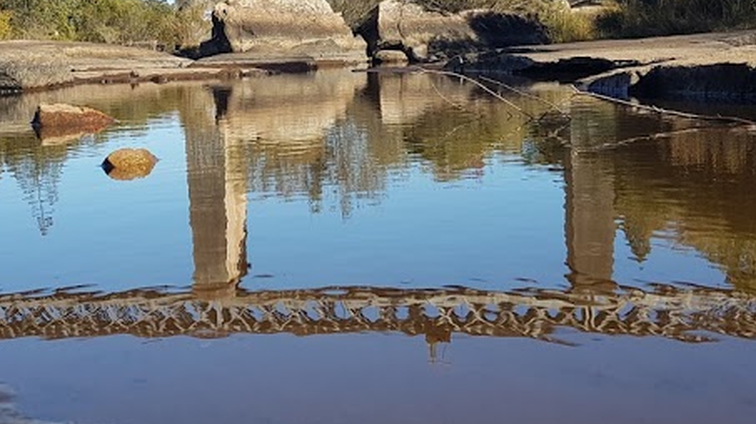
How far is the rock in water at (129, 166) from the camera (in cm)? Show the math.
Opposite edges: (101, 164), (157, 164)
True size ~ 30.7 cm
Size in the image = 157 - 101 = 56 px
Focal length ~ 1090 px
Distance = focal length * true size / size in the image = 1090 * 30.7 / 56 = 597.6 cm
